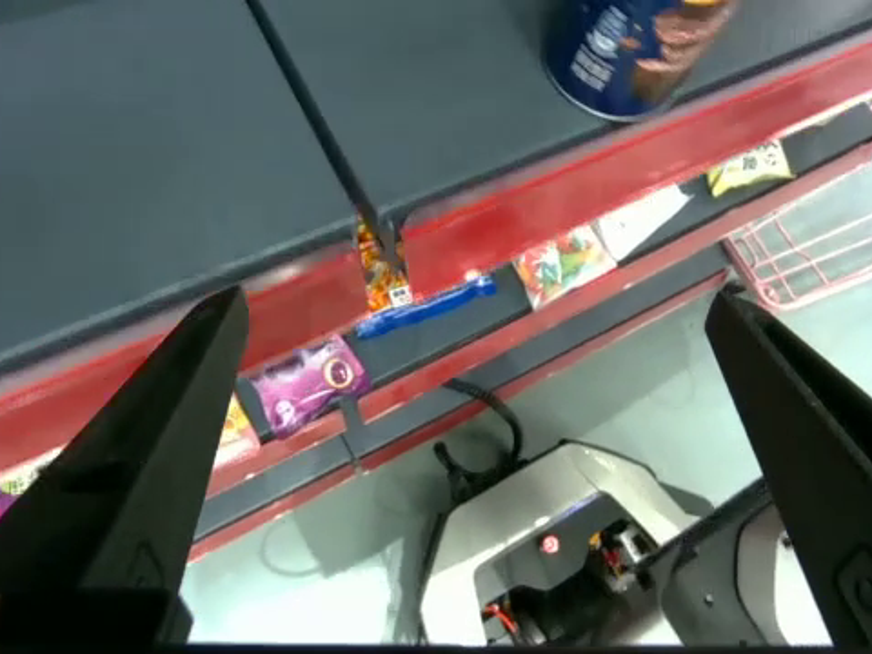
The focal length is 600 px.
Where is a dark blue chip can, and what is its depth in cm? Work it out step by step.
Pixel: (625, 44)
Opposite edges: (545, 60), (696, 60)
Span in pixels = 696 - 545 = 151 px
Real span: about 6.2 cm
Depth = focal length * real span / span in pixels = 600 * 6.2 / 151 = 24.6 cm
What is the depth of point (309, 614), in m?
1.05
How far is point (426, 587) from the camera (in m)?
0.91
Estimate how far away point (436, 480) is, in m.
1.15
